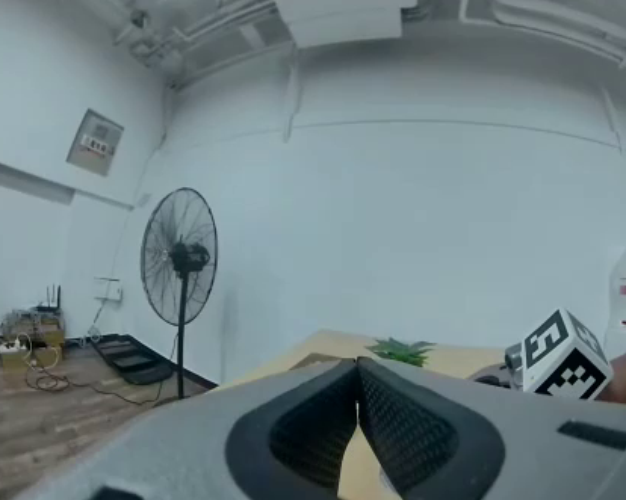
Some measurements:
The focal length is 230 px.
> Can you tell me whether point (x=256, y=324) or point (x=422, y=139) is closer to the camera? Answer in JSON.
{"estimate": "point (x=422, y=139)"}
> Does point (x=334, y=62) appear closer to the camera than point (x=236, y=126) in this picture? Answer in JSON.
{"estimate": true}
> Hey, which is nearer the camera, point (x=229, y=266) or point (x=347, y=298)? Answer in JSON.
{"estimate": "point (x=347, y=298)"}
> What is the distance between the camera and point (x=295, y=274)? [m] A rough figure will do. Answer in JSON.
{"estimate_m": 1.5}
